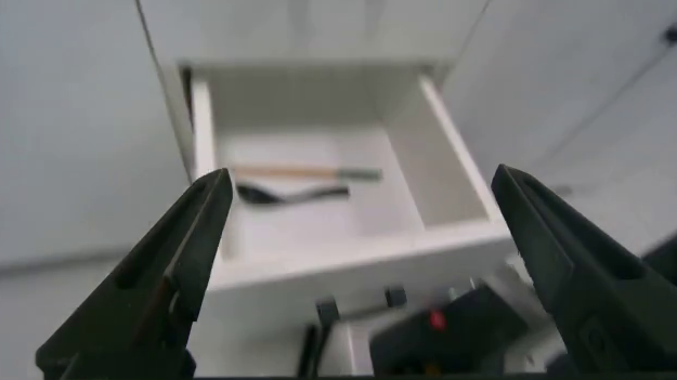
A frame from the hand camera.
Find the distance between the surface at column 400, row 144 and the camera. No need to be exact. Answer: 54 cm
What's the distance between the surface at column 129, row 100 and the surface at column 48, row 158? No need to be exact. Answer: 15 cm
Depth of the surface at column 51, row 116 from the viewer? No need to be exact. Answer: 38 cm
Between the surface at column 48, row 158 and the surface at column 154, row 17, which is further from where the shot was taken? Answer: the surface at column 48, row 158
